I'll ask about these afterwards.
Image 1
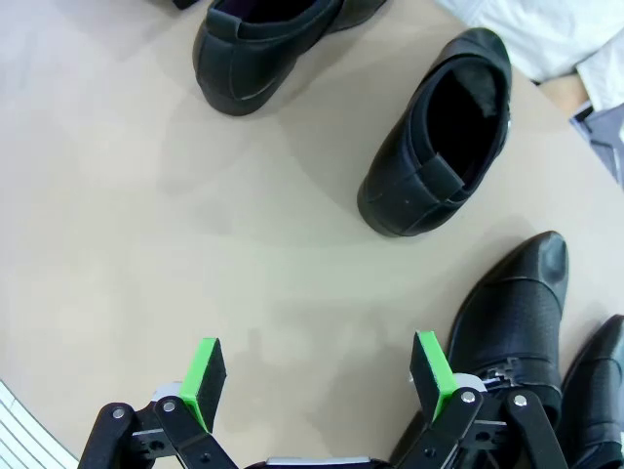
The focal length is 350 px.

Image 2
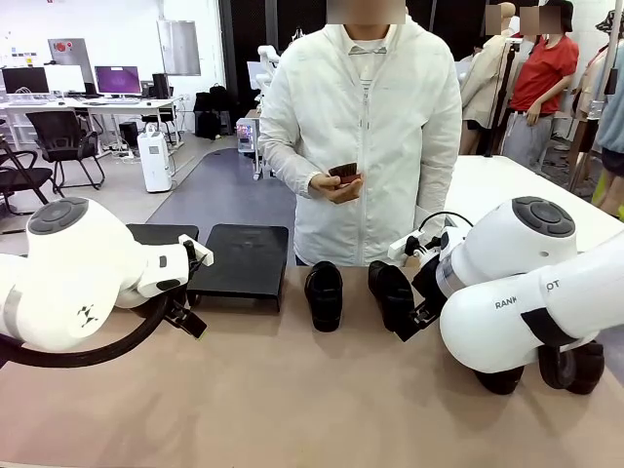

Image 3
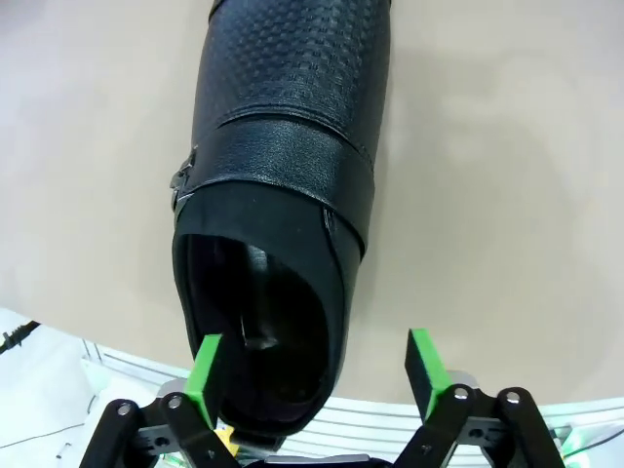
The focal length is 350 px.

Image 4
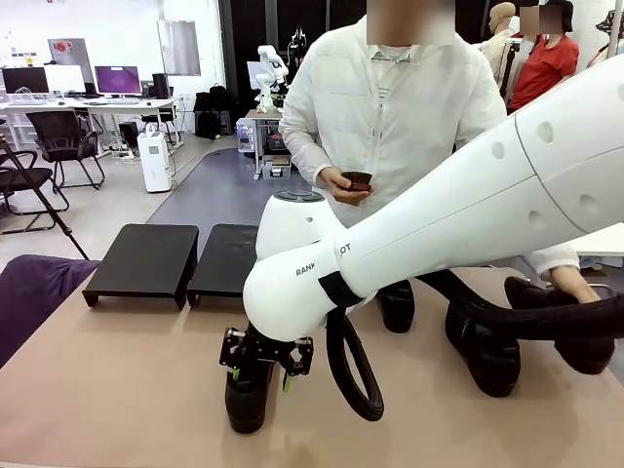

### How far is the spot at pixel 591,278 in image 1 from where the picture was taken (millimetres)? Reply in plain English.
Estimated at 299 millimeters.

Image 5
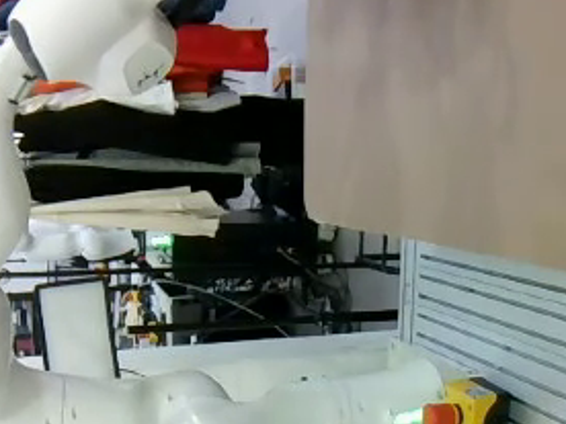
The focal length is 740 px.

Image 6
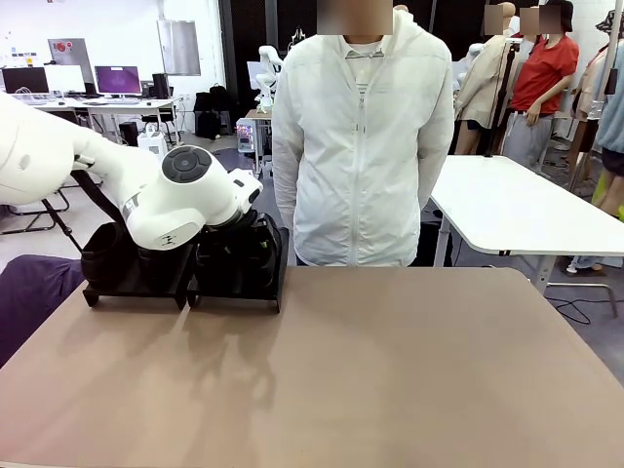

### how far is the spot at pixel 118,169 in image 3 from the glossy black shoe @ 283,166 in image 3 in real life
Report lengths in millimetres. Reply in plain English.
roughly 160 millimeters

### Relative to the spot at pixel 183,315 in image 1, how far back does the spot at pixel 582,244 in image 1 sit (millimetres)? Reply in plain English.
58 millimeters more distance.

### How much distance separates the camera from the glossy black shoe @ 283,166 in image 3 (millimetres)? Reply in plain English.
110 millimeters or so.

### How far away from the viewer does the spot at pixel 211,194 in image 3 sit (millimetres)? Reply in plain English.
I'd say 113 millimeters.

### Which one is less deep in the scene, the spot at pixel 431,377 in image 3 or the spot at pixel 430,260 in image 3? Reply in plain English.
Pretty sure it's the spot at pixel 431,377 in image 3.

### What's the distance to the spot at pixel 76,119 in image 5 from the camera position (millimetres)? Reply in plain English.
It's about 2068 millimeters away.

